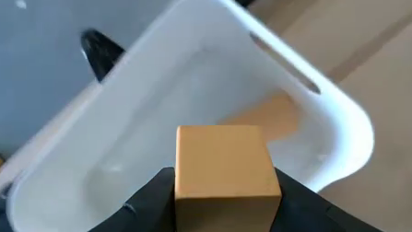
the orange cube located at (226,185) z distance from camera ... 8.6 cm
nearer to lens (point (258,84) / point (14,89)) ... point (258,84)
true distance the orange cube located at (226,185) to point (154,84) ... 17.4 cm
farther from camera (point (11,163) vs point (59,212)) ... point (11,163)
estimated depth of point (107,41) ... 25.7 cm
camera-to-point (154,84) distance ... 24.6 cm
